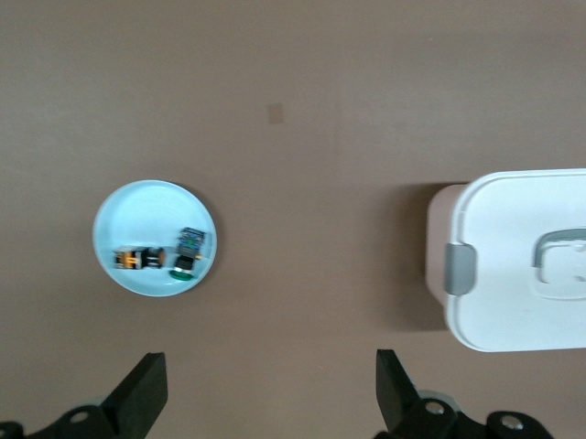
Query: Tell me if the blue plate would slide into a 81mm opening without touching the sides. Reply YES or NO.
Result: NO.
Query: How far is the blue plate from where the picture was taken?
Result: The blue plate has a depth from the camera of 552mm.
Query: Which has more distance from the camera: the orange switch or the box?
Result: For the box versus the orange switch, the deeper object is the orange switch.
